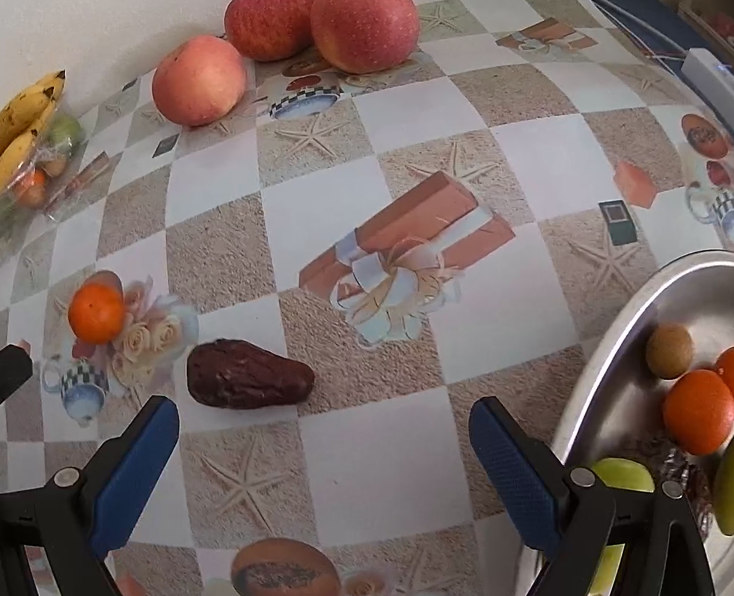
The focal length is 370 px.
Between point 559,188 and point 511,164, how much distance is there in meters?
0.03

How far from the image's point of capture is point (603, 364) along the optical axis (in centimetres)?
11.4

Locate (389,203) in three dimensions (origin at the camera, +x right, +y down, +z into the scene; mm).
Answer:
(12, -47, 180)

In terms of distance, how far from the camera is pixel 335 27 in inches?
7.46

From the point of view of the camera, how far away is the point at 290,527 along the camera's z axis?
0.14 meters

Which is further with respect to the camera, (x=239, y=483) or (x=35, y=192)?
(x=35, y=192)

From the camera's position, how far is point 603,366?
11.4cm

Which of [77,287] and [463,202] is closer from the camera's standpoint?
[463,202]

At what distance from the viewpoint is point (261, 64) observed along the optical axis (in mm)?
262

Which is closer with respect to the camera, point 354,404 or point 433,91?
point 354,404

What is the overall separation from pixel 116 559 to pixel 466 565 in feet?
0.62

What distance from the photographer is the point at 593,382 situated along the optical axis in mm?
112

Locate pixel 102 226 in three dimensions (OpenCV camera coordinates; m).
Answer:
(-0.194, -0.054, 0.218)

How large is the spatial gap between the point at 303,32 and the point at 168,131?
138 mm

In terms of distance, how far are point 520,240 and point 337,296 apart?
93 millimetres

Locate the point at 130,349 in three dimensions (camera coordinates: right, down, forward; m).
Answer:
(-0.136, 0.031, 0.181)

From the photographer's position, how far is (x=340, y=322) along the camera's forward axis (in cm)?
16.8

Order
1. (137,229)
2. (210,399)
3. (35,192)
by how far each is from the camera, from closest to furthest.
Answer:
(210,399) < (137,229) < (35,192)

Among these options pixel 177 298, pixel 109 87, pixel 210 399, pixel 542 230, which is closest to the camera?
pixel 210 399

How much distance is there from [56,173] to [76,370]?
0.773ft

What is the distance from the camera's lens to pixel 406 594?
121mm

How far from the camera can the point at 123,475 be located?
6.4 cm

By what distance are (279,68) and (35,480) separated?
37.7 cm
